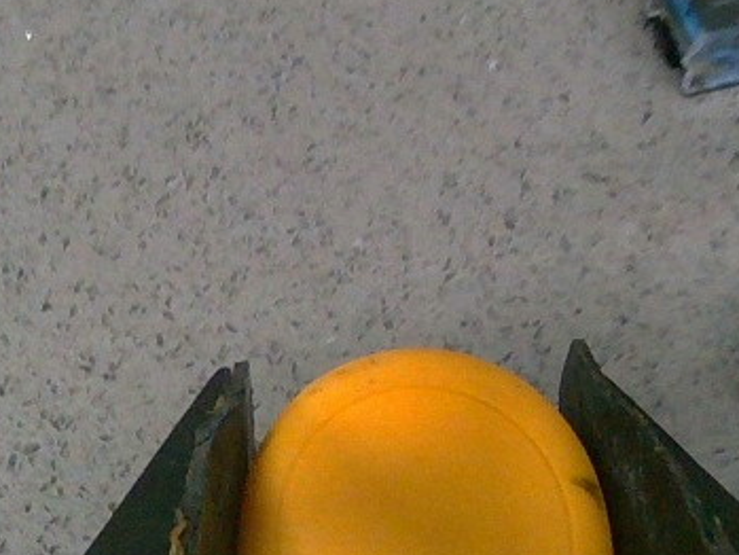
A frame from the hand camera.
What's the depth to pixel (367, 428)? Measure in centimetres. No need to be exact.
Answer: about 9 centimetres
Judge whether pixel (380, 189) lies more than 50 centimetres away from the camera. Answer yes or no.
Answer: no
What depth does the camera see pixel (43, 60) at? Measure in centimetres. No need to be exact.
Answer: about 25 centimetres
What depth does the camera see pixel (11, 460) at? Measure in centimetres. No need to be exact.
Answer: about 19 centimetres
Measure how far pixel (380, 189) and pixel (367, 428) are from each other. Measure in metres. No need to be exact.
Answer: about 0.13 metres
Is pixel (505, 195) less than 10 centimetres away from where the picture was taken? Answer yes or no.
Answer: no
